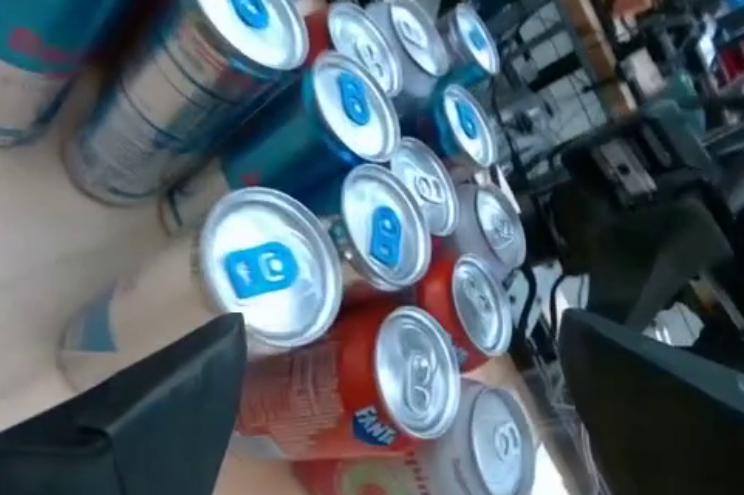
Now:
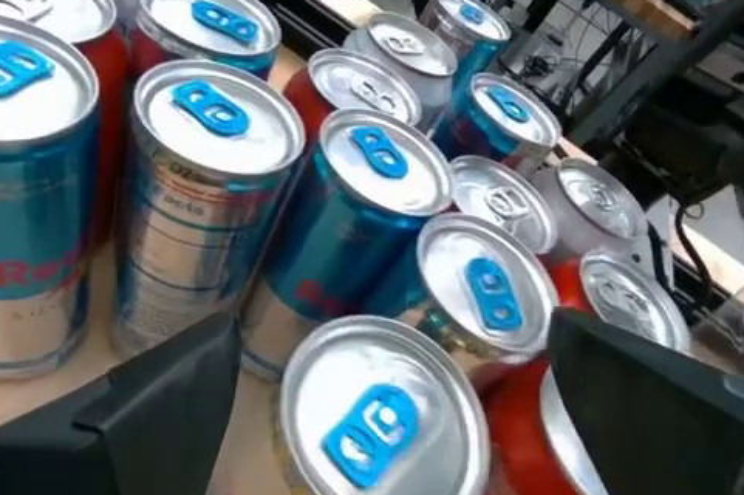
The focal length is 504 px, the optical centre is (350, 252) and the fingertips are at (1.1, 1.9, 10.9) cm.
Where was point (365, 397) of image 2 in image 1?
[266, 246]
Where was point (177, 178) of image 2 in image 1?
[197, 35]
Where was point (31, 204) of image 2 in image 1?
out of view
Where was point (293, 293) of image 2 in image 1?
[238, 176]
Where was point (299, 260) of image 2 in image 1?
[255, 152]
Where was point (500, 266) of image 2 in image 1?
[399, 221]
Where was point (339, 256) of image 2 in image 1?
[286, 162]
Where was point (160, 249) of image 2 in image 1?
[153, 86]
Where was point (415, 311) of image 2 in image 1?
[326, 220]
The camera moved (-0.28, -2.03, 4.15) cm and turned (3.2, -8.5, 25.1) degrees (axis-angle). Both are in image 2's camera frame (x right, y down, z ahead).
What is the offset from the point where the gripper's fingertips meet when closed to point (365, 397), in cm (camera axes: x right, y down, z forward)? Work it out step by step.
Same point in image 1: (266, 246)
Lens distortion: small
With the camera's turn undone = (266, 246) rotated by (-3.2, 8.5, -25.1) degrees = (350, 293)
Disparity in y = 293 - 397 = -104 px
Pixels from centre = 293 - 252 = 41 px
Depth = (focal length · move down - pixels from centre · move ahead) / disparity = (504 · (-2.03) - 41 · 4.15) / (-104) = (-1023.12 - 170.15) / (-104) = -1193.27 / (-104) = 11.5 cm
Right of the camera = (x - centre x) · depth / focal length = (365 - 350) · 11.5 / 504 = 0.3 cm
Down from the camera = (y - centre y) · depth / focal length = (397 - 252) · 11.5 / 504 = 3.3 cm
From the fingertips = (right, down, depth) - fingertips = (0.3, 3.3, 11.5) - (1.1, 1.9, 10.9) = (-0.8, 1.4, 0.6) cm
Would the fingertips close on that exact spot? maybe
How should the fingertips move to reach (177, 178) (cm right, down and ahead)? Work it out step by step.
Same point in image 1: (197, 35)
Lens distortion: small
With the camera's turn undone = (197, 35) rotated by (-3.2, 8.5, -25.1) degrees = (209, 139)
Disparity in y = 139 - 178 = -39 px
Pixels from centre = 139 - 252 = -113 px
Depth = (focal length · move down - pixels from centre · move ahead) / disparity = (504 · (-2.03) - (-113) · 4.15) / (-39) = (-1023.12 - (-468.95)) / (-39) = -554.17 / (-39) = 14.2 cm
Right of the camera = (x - centre x) · depth / focal length = (177 - 350) · 14.2 / 504 = -4.9 cm
Down from the camera = (y - centre y) · depth / focal length = (178 - 252) · 14.2 / 504 = -2.1 cm
From the fingertips = (right, down, depth) - fingertips = (-4.9, -2.1, 14.2) - (1.1, 1.9, 10.9) = (-6.0, -4.0, 3.3) cm
Would the fingertips close on that exact spot? no
